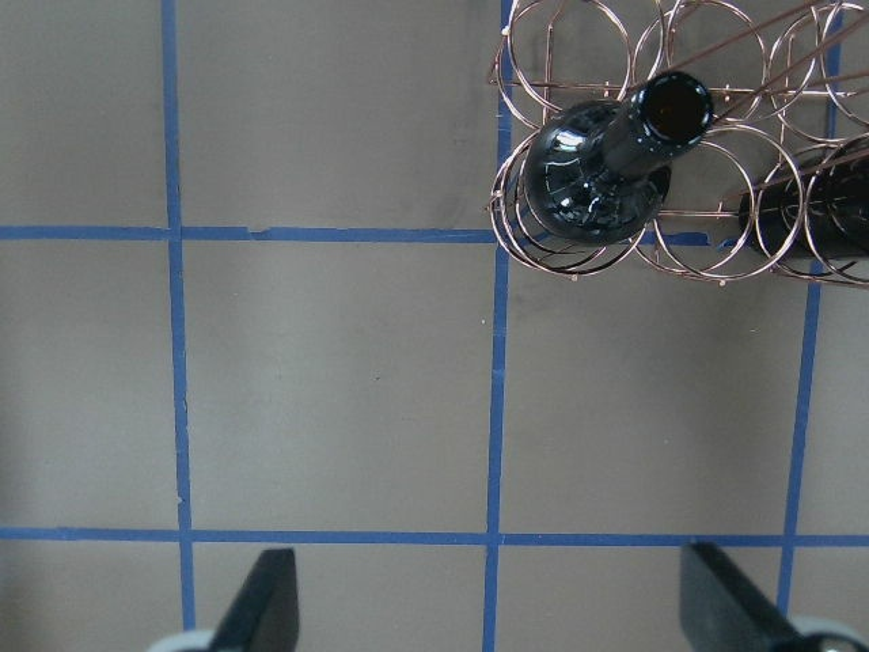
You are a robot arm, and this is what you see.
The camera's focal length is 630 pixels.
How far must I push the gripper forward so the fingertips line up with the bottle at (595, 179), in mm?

around 133 mm

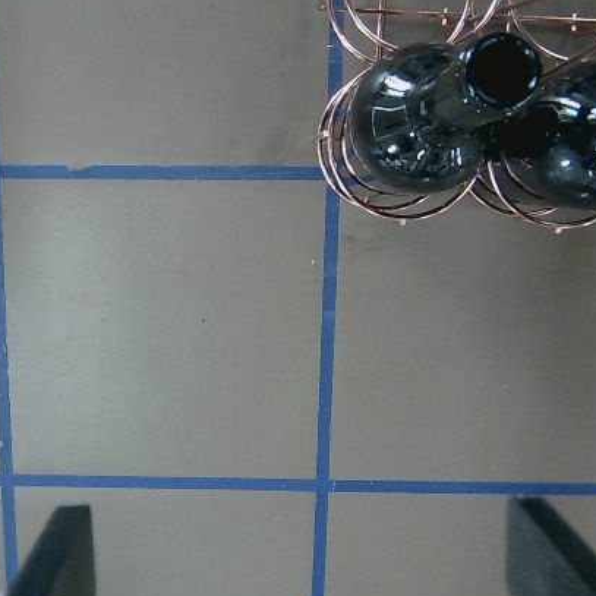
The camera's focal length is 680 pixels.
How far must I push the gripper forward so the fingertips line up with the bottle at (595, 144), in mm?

around 147 mm

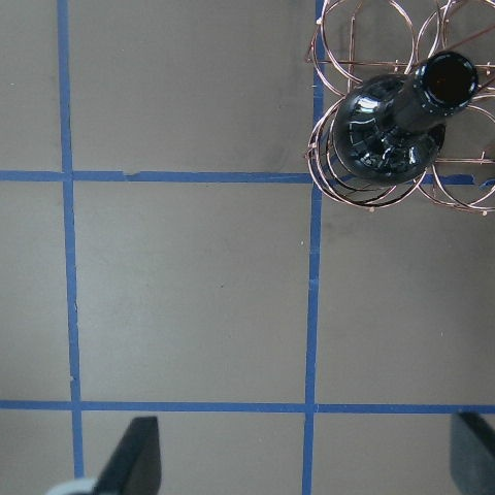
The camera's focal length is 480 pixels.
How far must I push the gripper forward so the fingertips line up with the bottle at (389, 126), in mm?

around 126 mm

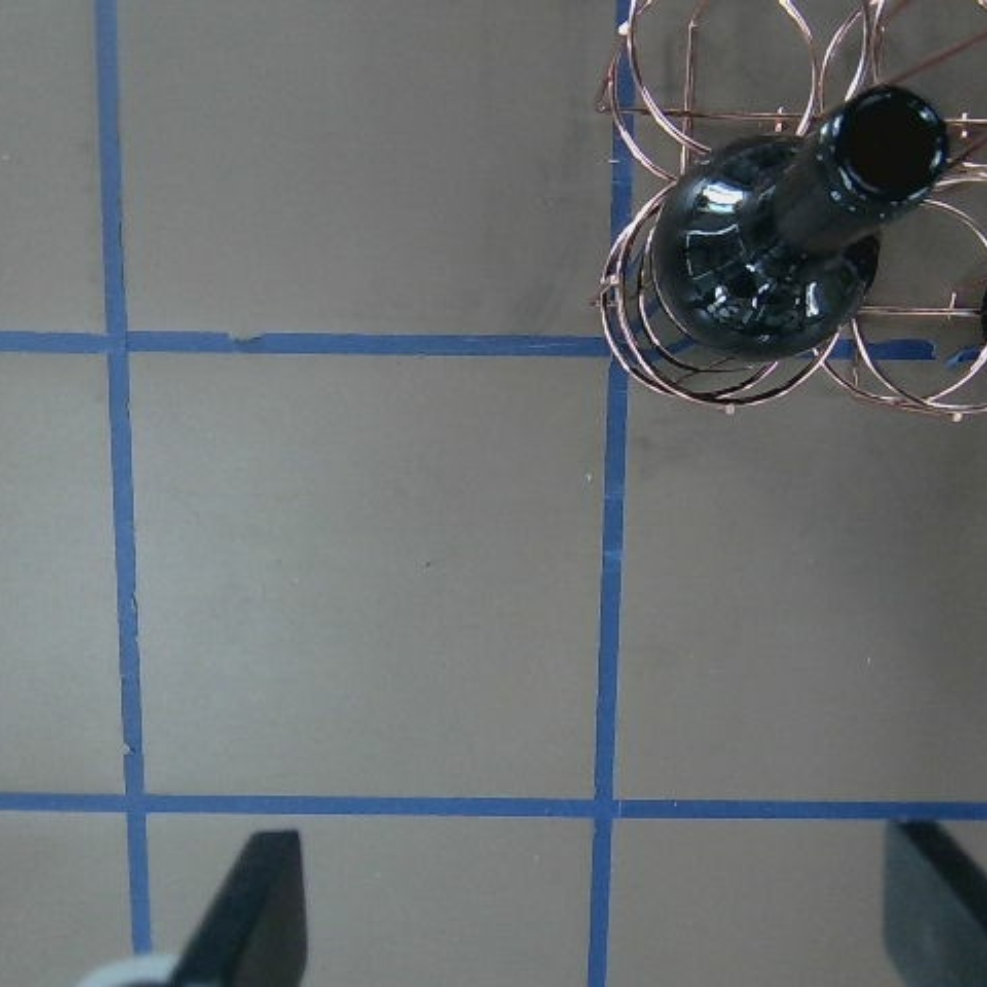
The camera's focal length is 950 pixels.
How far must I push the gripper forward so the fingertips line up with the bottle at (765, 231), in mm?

around 120 mm

